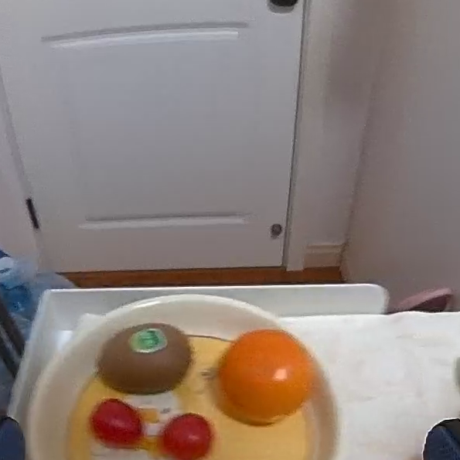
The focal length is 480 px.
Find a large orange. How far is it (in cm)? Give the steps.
Pixel: (266, 373)
Edges: (218, 376), (314, 376)
Apparent size = 314 − 218 = 96 px
Actual size ≈ 5.9 cm
Depth = focal length × actual size / apparent size = 480 × 5.9 / 96 = 29.5 cm
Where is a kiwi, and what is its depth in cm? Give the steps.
Pixel: (150, 356)
Edges: (98, 358), (191, 358)
Apparent size = 191 − 98 = 93 px
Actual size ≈ 6.2 cm
Depth = focal length × actual size / apparent size = 480 × 6.2 / 93 = 32.0 cm
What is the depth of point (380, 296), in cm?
36.2
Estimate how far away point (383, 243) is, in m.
1.111
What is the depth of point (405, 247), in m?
0.980
